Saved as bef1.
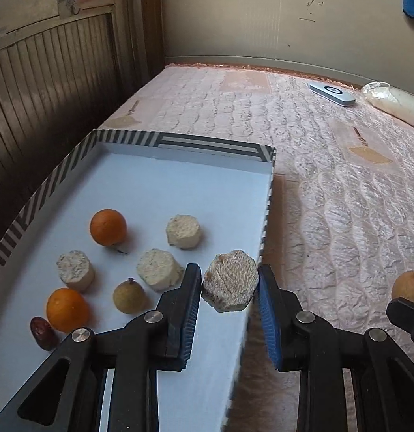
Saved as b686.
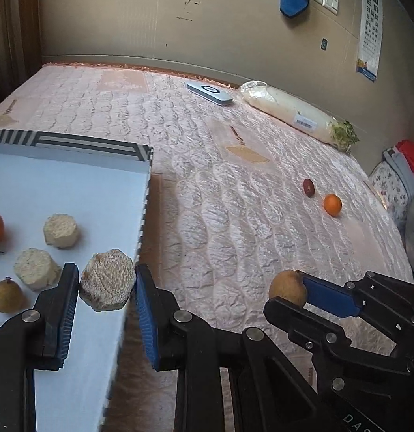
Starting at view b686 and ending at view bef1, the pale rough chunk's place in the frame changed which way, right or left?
right
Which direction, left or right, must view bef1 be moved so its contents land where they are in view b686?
left
